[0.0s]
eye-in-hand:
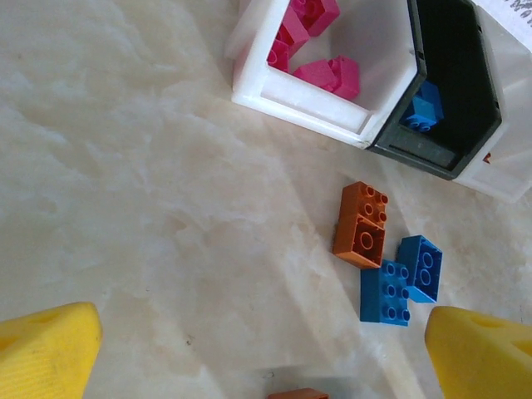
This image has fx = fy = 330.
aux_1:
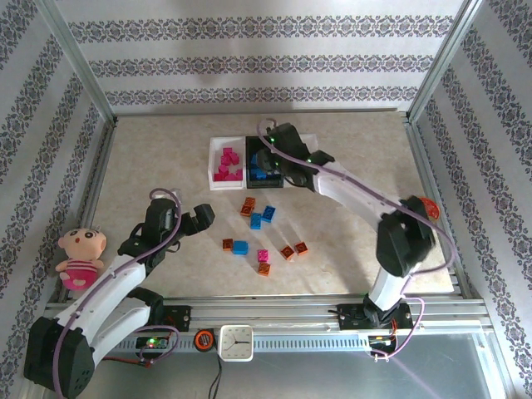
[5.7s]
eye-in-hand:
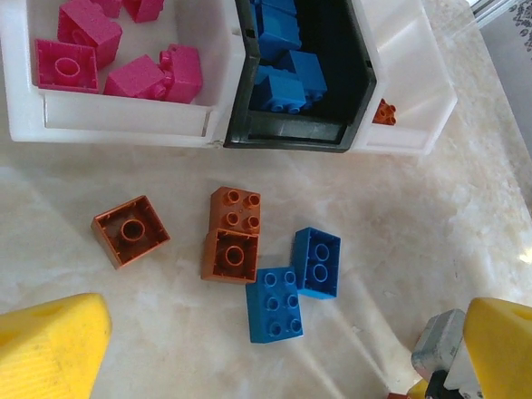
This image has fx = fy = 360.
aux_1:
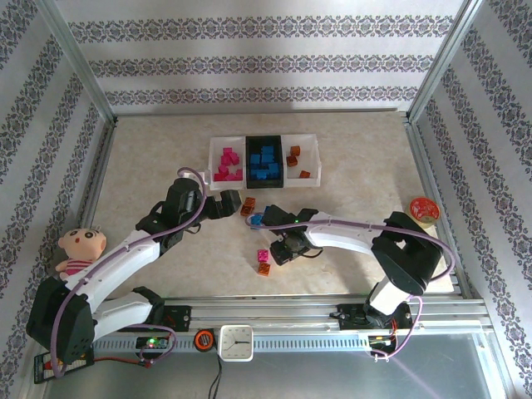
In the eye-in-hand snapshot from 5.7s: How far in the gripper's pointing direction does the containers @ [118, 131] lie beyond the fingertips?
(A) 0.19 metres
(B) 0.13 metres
B
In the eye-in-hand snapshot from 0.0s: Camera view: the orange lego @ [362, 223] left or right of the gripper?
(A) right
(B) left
A
